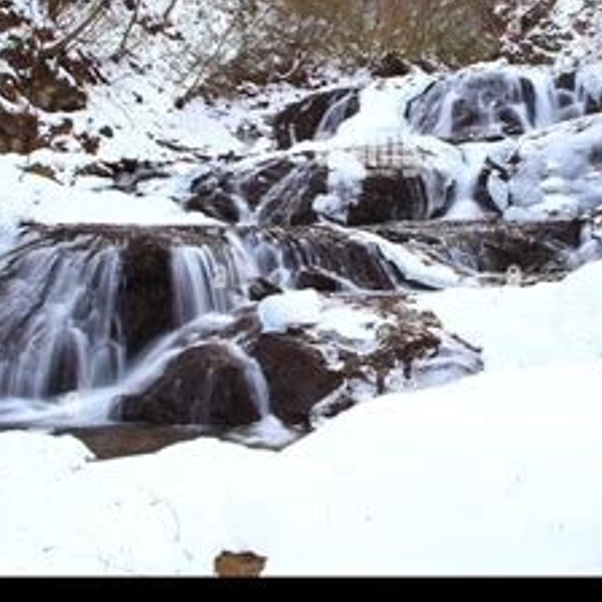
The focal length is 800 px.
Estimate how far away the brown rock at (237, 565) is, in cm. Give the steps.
Endpoints: (212, 563), (267, 563)
Real size ≈ 16.9 cm
Apparent size = 267 − 212 = 55 px
Distance = focal length × real size ÷ apparent size = 800 × 16.9 ÷ 55 = 245.8 cm
